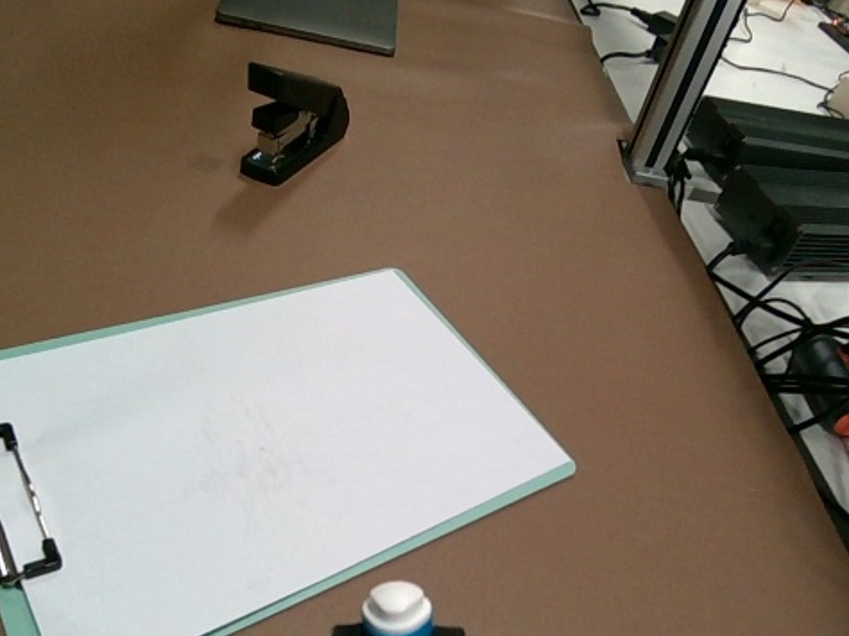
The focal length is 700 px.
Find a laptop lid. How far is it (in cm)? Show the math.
Location: (357, 18)
Edges: (217, 21), (396, 21)
Size in pixels = 396 − 217 = 179 px
Real size ≈ 22.9 cm
Depth = focal length × real size ÷ size in pixels = 700 × 22.9 ÷ 179 = 89.6 cm
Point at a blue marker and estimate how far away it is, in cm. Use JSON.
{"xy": [396, 610], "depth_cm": 14.2}
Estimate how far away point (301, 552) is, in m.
0.352
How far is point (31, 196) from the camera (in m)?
0.507
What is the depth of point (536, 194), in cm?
67.9
